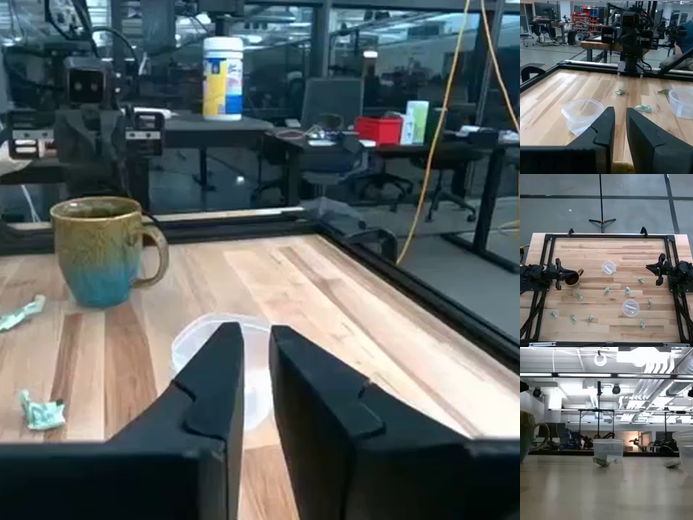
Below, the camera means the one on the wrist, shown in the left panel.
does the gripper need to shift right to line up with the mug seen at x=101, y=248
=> No.
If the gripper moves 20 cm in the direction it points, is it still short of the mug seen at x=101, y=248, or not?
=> Yes.
